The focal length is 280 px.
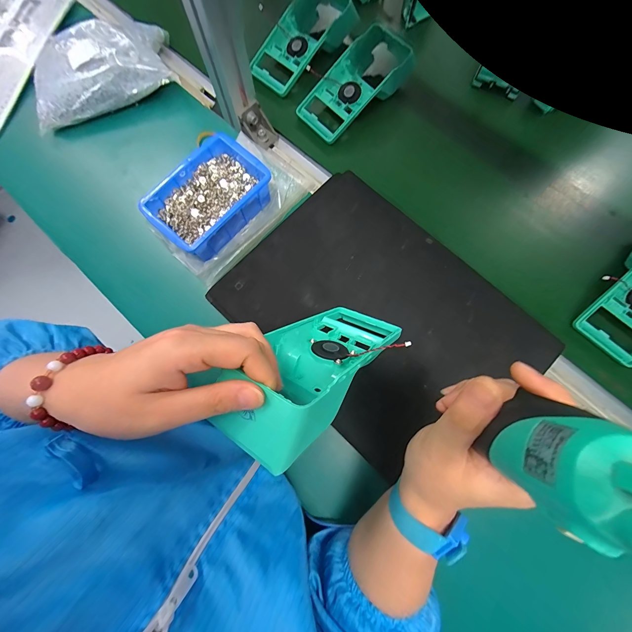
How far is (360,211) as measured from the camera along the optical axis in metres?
0.36

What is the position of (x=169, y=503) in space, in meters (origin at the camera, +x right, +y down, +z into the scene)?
(-0.111, 0.143, 0.214)

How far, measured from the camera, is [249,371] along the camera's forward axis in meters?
0.18

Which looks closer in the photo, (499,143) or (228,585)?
(228,585)

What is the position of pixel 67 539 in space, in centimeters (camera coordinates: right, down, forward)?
(-15.1, 13.6, 17.1)

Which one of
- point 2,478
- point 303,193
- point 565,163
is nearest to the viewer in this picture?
point 2,478

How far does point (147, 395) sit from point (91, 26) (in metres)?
0.59

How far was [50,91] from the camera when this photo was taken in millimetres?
415

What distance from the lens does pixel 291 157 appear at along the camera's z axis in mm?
427

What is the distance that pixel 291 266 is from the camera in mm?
343

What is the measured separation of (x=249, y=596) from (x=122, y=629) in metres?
0.08

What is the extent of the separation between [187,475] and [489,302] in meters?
0.36

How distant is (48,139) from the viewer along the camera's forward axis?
1.402 feet

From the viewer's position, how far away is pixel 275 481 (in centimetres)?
27.8

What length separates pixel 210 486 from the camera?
237mm

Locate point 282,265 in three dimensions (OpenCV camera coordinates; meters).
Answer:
(-0.041, -0.062, 0.344)

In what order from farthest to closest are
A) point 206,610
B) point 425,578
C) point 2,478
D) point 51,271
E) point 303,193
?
point 51,271
point 303,193
point 425,578
point 206,610
point 2,478

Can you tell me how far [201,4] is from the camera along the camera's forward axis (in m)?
0.29

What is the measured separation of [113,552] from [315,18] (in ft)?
2.42

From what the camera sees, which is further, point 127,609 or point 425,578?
point 425,578

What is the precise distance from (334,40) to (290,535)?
671 mm

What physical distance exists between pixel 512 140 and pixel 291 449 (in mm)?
600

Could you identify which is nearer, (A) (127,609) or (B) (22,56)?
(A) (127,609)
